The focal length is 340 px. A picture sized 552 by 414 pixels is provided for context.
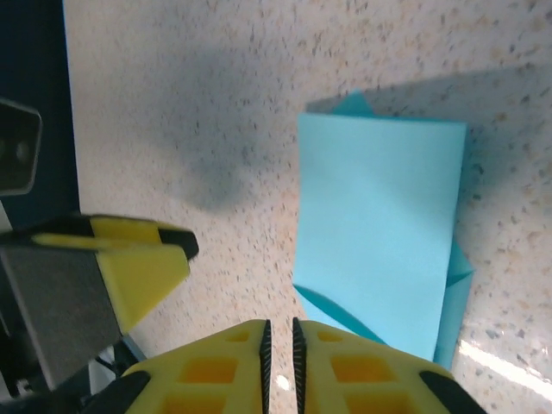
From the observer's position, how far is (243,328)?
0.272 ft

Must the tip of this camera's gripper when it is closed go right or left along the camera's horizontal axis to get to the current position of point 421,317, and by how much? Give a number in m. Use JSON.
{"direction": "right", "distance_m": 0.062}

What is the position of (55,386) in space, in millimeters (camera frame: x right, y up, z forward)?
(-87, -69, 131)

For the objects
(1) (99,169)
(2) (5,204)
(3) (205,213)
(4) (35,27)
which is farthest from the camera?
(2) (5,204)

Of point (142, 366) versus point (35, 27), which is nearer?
point (142, 366)

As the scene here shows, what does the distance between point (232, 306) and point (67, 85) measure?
1.666ft

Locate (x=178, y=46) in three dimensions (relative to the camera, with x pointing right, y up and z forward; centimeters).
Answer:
(-8.1, 13.6, 27.7)

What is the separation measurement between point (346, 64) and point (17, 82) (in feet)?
1.886

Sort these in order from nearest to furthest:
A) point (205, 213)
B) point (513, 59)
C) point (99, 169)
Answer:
point (513, 59) → point (205, 213) → point (99, 169)

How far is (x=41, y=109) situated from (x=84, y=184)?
0.139 meters

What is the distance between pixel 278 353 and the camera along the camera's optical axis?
233 mm

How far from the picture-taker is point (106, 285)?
131 mm

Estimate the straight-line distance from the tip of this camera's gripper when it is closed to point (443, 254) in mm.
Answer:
80

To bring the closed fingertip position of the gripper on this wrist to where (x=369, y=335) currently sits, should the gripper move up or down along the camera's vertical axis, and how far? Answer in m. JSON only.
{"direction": "down", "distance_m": 0.029}

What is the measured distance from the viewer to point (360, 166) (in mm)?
160

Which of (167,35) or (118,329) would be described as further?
(167,35)

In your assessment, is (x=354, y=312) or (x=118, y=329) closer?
(x=118, y=329)

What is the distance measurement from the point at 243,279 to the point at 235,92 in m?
0.134

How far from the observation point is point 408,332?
0.501 ft

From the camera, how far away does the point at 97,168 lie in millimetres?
482

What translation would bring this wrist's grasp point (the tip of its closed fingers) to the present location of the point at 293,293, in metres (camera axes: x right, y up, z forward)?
(0.009, -0.018, 0.120)

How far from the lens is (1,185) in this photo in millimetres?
158

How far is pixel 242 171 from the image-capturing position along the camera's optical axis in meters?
0.235

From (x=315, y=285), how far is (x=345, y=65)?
12.1 cm

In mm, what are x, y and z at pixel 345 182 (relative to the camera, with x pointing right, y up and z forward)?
(34, 14, 170)

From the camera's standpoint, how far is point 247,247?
24.3 cm
